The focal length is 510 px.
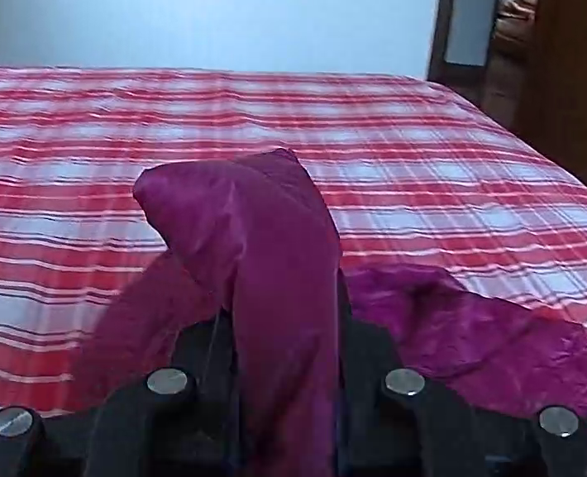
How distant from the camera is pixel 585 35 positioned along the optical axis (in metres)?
2.155

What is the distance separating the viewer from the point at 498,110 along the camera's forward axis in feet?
12.099

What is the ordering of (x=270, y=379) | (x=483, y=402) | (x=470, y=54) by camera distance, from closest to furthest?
(x=270, y=379)
(x=483, y=402)
(x=470, y=54)

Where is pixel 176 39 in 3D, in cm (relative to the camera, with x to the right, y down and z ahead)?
(-50.5, -84.4, 202.3)

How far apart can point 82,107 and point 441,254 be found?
0.764 metres

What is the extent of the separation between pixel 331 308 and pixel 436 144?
2.986 ft

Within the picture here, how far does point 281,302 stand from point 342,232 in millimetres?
558

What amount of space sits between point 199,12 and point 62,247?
5.666 feet

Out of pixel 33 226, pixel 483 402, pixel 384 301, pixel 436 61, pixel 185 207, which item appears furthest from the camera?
pixel 436 61

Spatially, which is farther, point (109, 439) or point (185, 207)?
point (185, 207)

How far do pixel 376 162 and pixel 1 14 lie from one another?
1851mm

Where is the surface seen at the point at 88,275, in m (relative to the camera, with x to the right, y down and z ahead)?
(-0.223, 0.047, 0.530)

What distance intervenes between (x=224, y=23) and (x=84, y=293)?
1.821 metres

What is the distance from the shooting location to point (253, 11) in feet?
6.687

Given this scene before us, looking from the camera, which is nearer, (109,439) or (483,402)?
(109,439)

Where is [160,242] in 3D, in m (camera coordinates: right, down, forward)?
(-0.160, 0.008, 0.605)

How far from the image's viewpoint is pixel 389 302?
51.0cm

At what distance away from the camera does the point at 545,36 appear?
96.87 inches

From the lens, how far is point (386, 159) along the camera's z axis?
87.6cm

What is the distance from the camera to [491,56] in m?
4.125

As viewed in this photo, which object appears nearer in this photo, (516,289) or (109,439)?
(109,439)

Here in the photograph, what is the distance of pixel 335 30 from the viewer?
85.09 inches

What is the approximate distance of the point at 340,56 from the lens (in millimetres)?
2235
